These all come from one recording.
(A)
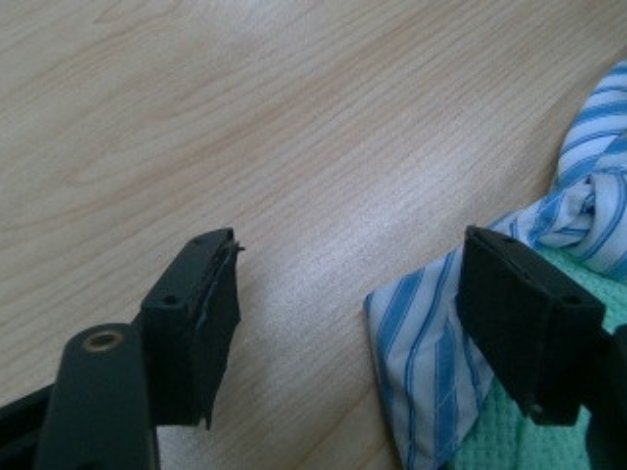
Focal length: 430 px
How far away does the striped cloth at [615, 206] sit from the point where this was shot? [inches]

It's 3.9 inches away.

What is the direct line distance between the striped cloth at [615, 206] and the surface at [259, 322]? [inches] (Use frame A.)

Close to 3.6 inches.

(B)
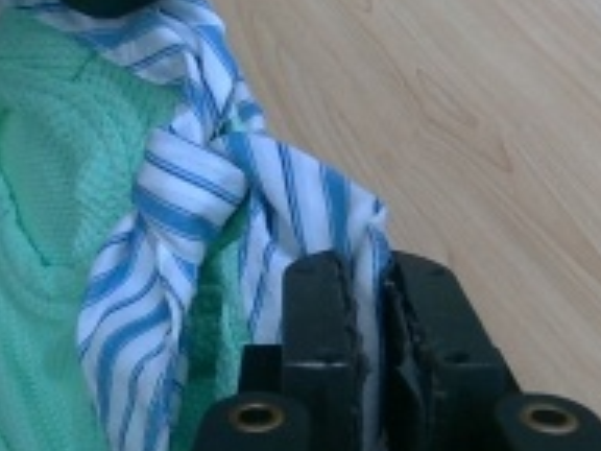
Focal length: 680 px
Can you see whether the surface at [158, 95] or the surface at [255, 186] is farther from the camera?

It's the surface at [158, 95].

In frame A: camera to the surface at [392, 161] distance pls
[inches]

Maybe 5.1 inches.

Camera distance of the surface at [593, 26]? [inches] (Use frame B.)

Somewhere near 13.3 inches.

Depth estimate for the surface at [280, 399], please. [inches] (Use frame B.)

Maybe 2.7 inches.

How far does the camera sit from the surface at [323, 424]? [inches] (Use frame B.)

Approximately 2.9 inches.

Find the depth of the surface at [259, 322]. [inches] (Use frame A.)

About 4.5 inches from the camera.

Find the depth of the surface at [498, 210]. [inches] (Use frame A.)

Approximately 4.9 inches.

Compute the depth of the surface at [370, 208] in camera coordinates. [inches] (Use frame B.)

Its depth is about 3.5 inches.

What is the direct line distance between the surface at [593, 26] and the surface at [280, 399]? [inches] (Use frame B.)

About 12.8 inches, straight-line.

